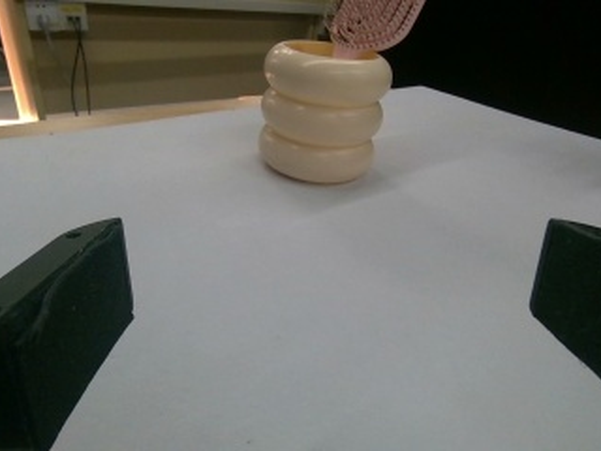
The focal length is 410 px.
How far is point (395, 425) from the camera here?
166 millimetres

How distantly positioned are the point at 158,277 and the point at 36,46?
142.8 cm

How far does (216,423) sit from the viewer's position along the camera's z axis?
0.16 metres

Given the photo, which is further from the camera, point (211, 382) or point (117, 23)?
point (117, 23)

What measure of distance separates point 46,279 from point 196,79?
1.73m

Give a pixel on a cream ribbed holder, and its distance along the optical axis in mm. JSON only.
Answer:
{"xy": [322, 111], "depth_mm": 311}

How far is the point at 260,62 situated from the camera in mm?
1787

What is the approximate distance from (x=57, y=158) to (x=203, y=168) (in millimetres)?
120

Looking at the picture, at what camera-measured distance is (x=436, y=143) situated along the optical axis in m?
0.47

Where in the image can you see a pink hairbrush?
(372, 21)

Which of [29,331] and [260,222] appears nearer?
[29,331]

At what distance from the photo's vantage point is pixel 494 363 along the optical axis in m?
0.20

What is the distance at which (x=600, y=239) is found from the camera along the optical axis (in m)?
0.08

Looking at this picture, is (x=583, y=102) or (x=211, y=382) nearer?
(x=211, y=382)

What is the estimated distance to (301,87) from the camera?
30.3 cm

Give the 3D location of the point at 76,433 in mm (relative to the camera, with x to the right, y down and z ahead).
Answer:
(-82, 76, 145)

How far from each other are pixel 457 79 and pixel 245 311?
1.01m

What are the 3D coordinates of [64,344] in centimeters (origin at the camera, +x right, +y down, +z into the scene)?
(-3.9, 2.0, 6.7)

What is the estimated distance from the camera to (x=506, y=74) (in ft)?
3.00
